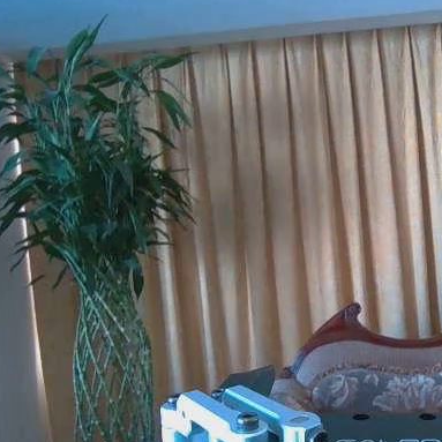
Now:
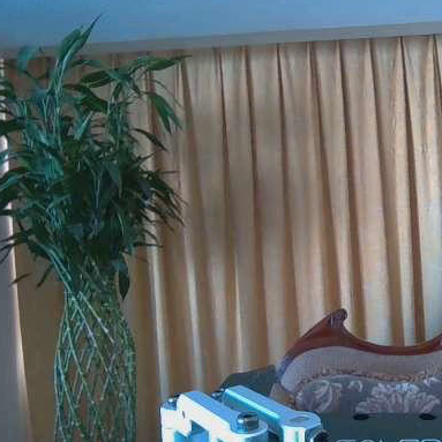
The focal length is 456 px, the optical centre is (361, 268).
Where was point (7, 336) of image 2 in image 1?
[25, 337]
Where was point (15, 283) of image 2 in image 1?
[31, 284]
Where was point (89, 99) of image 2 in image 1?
[98, 100]
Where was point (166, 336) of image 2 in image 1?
[181, 334]
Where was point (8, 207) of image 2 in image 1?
[23, 209]
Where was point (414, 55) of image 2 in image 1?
[422, 45]
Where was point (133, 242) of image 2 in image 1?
[146, 241]
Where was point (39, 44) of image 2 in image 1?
[48, 46]
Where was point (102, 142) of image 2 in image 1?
[112, 142]
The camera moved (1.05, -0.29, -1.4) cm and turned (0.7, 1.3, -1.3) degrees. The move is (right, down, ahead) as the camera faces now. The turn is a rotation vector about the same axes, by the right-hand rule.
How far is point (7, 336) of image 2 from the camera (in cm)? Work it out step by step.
Match in image 1: (25, 337)
Lens distortion: small
Corrected for the turn = (25, 337) rotated by (-0.7, -1.3, 1.3) degrees = (7, 336)
Disparity in x = 7 − 7 = 0 px, too small to triangulate
Estimated depth ≈ 243.2 cm
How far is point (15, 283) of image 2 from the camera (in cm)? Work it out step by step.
Match in image 1: (31, 284)
Lens distortion: small
Corrected for the turn = (31, 284) rotated by (-0.7, -1.3, 1.3) degrees = (14, 282)
Disparity in x = 14 − 15 = -1 px, too small to triangulate
Estimated depth ≈ 240.2 cm
